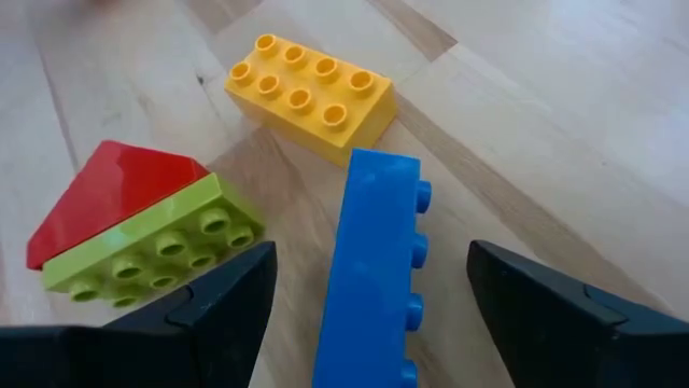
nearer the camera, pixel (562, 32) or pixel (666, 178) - pixel (666, 178)
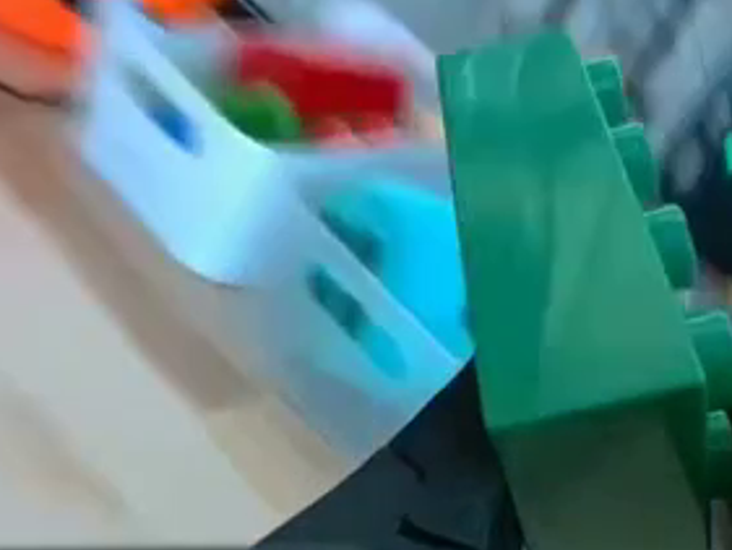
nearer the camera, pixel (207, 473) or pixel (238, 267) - pixel (207, 473)
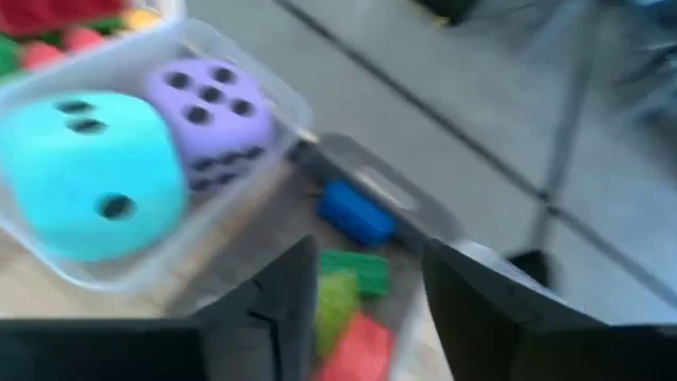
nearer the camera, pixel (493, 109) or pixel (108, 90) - pixel (108, 90)
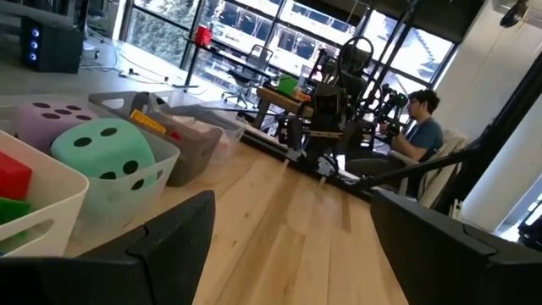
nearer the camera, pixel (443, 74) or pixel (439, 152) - pixel (439, 152)
